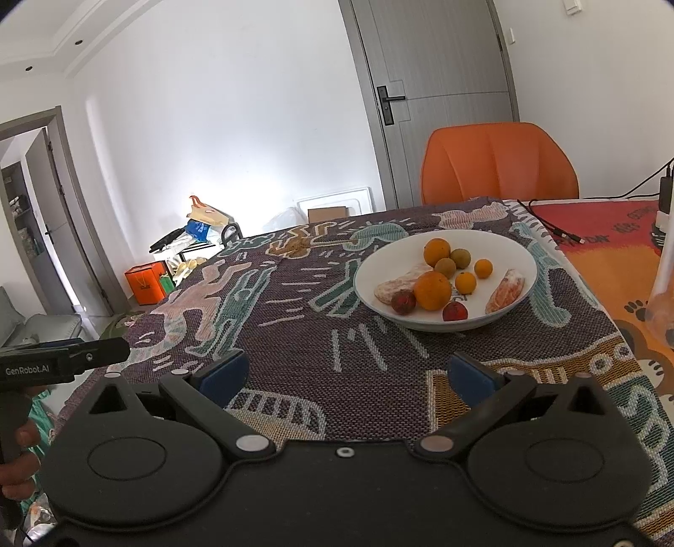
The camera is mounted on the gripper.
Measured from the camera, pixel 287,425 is 23.8 cm away.
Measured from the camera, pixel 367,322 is 34.1 cm away.
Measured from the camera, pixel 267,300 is 43.4 cm away.
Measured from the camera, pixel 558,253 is 35.1 cm away.
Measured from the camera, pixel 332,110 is 164.5 cm away.
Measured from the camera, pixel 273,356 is 32.6 cm away.
